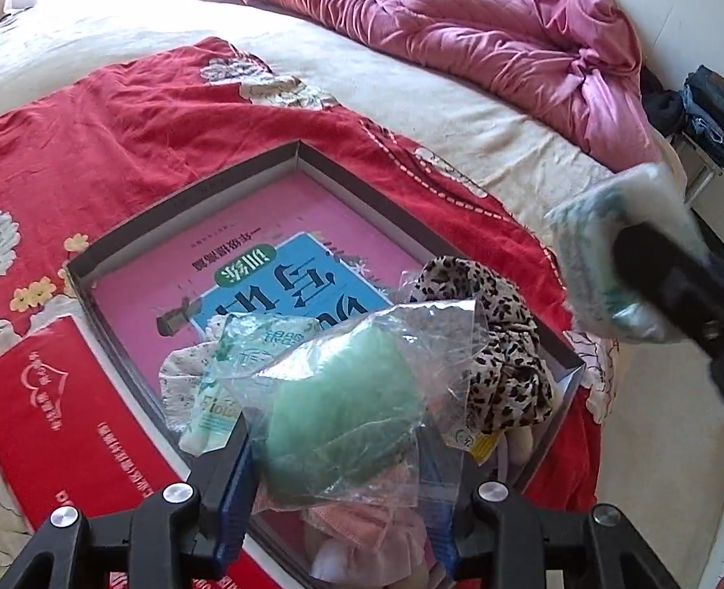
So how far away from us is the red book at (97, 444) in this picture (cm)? 11.8 centimetres
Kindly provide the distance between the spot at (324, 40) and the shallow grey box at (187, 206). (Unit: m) 0.523 metres
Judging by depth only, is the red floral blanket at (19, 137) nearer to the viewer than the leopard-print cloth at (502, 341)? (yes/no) no
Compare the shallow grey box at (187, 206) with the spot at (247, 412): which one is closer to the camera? the spot at (247, 412)
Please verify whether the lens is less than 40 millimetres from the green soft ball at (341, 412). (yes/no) no
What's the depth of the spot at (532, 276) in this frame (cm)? 32.4 centimetres
